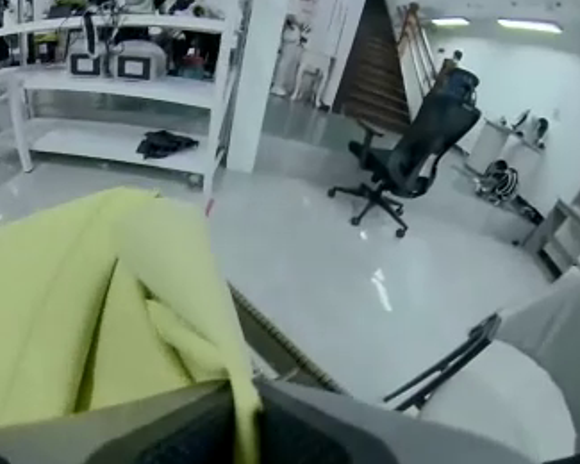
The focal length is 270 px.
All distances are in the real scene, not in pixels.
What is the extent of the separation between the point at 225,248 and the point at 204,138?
3.398ft

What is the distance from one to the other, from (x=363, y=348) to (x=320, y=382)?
0.96m

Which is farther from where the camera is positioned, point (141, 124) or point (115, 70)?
point (141, 124)

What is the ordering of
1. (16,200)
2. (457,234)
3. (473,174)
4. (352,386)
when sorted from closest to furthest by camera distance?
(352,386) < (16,200) < (457,234) < (473,174)

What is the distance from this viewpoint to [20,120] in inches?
47.59

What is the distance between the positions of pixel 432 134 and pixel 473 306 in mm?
1117

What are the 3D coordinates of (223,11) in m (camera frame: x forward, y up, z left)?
(1.202, 1.187, 0.313)

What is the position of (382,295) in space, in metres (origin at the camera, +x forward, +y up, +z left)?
(1.442, -0.343, -0.517)

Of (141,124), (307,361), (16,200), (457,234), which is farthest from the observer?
(457,234)

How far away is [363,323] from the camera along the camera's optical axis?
124.3 cm

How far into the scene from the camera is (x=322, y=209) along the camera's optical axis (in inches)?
77.28

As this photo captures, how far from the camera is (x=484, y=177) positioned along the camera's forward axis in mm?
2792

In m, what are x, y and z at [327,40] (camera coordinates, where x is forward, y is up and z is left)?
(3.519, 2.775, -0.600)

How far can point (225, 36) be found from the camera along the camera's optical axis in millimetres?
1193

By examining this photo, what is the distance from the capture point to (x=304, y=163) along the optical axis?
2.24 metres

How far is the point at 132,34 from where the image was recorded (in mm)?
1278

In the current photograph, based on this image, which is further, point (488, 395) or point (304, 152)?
point (304, 152)

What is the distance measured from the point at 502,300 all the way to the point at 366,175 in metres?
1.46

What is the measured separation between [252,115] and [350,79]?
7.721ft

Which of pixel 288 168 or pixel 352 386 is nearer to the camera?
pixel 352 386

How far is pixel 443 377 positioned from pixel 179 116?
232.3cm

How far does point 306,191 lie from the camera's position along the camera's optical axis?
211.0 cm

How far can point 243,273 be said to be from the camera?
128.3cm
